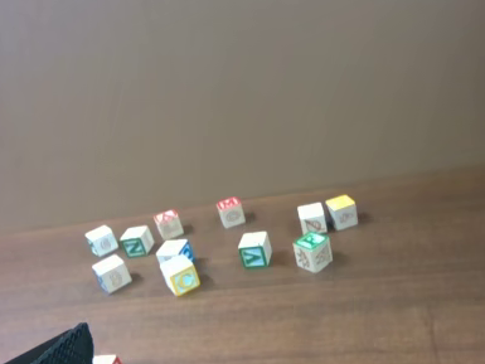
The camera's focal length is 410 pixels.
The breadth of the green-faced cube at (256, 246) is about 0.04 m.
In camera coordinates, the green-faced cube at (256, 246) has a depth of 0.46 m.
